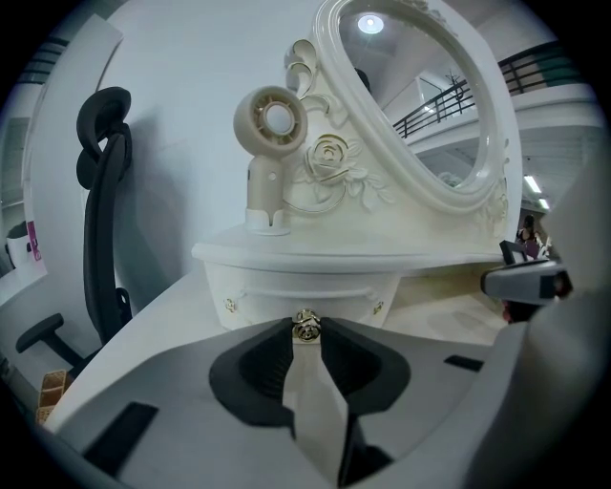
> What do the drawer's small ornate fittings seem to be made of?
Gold-coloured metal
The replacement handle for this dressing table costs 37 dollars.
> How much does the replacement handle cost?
The replacement handle costs 37 dollars.
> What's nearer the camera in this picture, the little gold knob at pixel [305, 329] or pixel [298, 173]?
little gold knob at pixel [305, 329]
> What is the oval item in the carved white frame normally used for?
It is normally used for looking at your own reflection.
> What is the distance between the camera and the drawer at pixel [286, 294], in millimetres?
115
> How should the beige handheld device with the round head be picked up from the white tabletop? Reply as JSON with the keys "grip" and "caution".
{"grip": "Grasp it gently around its upright handle and lift straight up", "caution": "Avoid squeezing the round head or knocking it against the mirror frame"}
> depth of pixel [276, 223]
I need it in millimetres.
156
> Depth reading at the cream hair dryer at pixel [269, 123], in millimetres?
107
